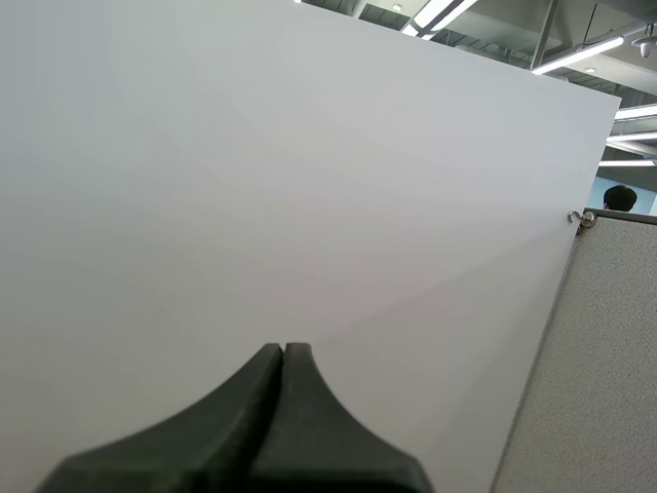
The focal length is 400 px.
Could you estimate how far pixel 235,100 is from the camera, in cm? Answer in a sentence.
Pixel 235,100 sits 43.7 cm from the camera.

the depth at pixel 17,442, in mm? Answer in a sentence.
Measured from the camera, pixel 17,442 is 498 mm away.

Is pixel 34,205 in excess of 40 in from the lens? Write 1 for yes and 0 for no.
0

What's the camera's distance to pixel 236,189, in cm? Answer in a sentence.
The range from the camera to pixel 236,189 is 46.0 cm.

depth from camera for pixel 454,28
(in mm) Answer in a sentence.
The distance from the camera to pixel 454,28 is 3778 mm.

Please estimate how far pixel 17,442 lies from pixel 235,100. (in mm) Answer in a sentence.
The estimated distance from pixel 235,100 to pixel 17,442 is 504 mm.

